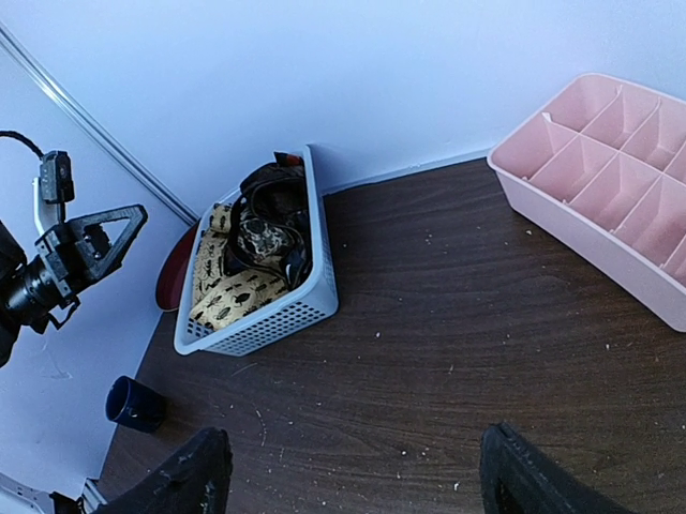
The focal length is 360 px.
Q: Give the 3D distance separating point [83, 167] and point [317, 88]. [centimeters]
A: About 60.5 centimeters
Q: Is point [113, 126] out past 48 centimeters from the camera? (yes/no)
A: Yes
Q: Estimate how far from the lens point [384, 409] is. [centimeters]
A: About 37.5 centimeters
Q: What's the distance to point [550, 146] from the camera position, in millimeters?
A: About 414 millimeters
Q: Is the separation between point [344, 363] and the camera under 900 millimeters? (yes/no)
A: Yes
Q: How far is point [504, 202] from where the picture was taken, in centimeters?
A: About 45.4 centimeters
